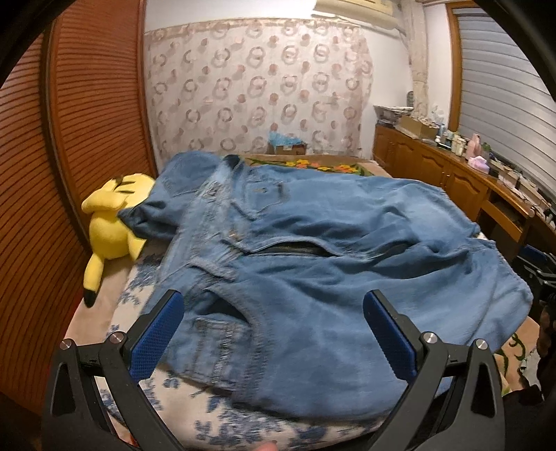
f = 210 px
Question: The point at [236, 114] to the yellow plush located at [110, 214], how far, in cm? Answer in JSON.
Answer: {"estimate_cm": 168.8}

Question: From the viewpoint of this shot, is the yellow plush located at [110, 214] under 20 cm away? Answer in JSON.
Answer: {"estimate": false}

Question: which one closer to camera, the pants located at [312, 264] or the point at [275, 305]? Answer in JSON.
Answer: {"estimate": "point at [275, 305]"}

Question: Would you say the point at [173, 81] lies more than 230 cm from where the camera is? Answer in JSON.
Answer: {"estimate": false}

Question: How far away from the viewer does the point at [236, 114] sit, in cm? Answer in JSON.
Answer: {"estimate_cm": 175.8}

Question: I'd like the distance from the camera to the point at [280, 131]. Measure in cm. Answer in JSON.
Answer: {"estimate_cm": 190.2}

